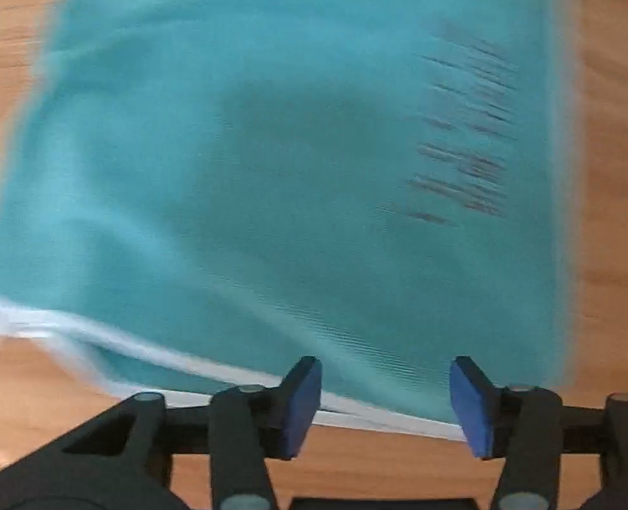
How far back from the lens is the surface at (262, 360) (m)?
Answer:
~0.216 m.
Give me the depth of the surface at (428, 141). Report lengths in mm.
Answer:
~238 mm.
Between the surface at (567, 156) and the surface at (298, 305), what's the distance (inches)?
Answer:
~6.5 in.
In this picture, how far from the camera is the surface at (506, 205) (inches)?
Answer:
~8.9 in.
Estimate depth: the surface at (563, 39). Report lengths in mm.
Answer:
~253 mm.
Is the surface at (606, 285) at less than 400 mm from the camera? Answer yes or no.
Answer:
Yes.
